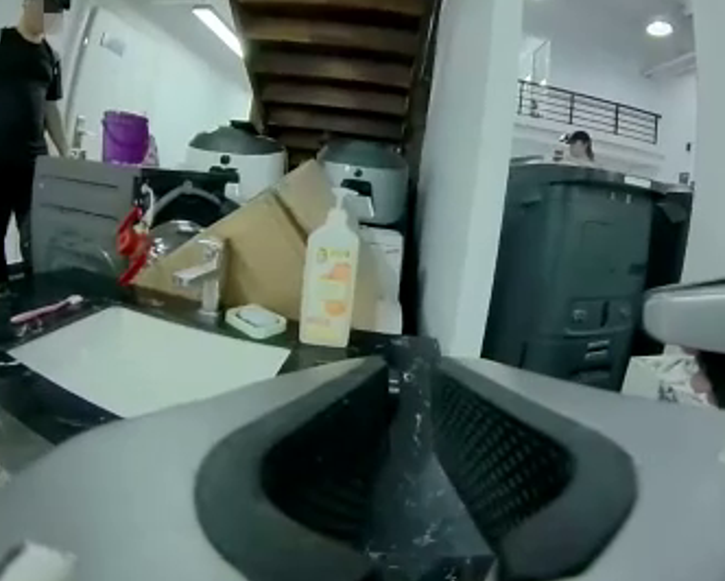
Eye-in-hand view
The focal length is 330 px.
point (143,300) distance from lens	29.1 in
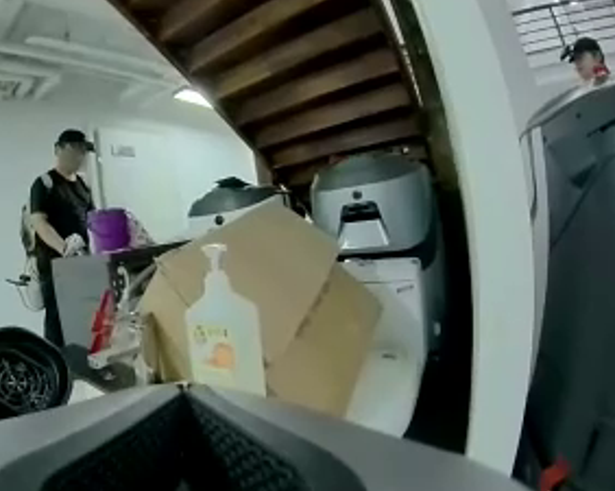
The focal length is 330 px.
point (483,365) distance from lens	23.9 in
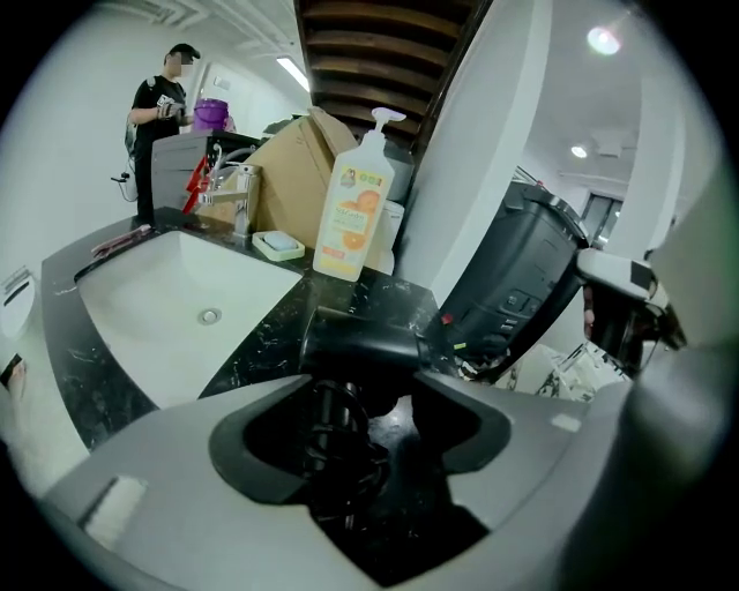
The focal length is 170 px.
point (457,313) distance from lens	33.0 in
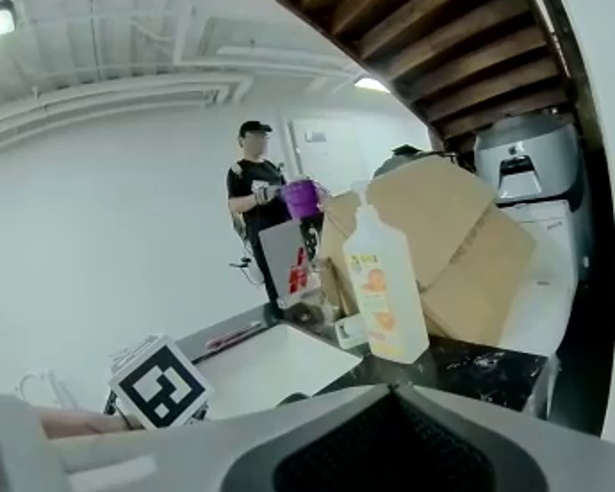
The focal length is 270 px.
point (334,284) distance from lens	26.7 in
